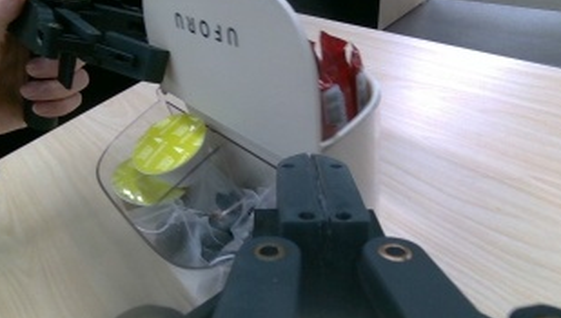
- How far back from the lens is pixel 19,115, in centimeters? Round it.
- 31 cm
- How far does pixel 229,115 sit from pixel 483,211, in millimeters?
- 217 mm
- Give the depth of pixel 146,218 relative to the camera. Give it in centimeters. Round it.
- 24 cm
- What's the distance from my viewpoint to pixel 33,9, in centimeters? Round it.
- 24 cm
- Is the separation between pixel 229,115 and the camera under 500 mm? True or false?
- true
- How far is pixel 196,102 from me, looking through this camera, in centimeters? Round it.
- 26 cm
